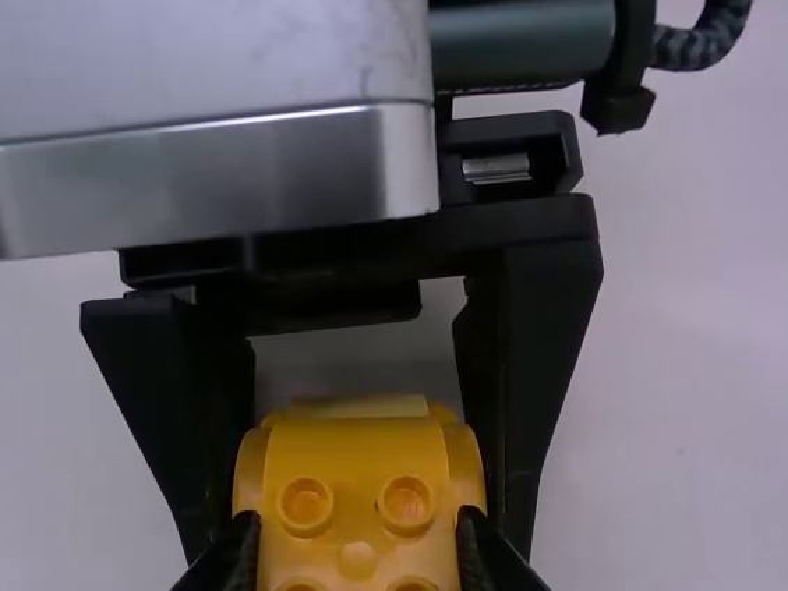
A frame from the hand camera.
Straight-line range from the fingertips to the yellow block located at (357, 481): 1.1 cm.
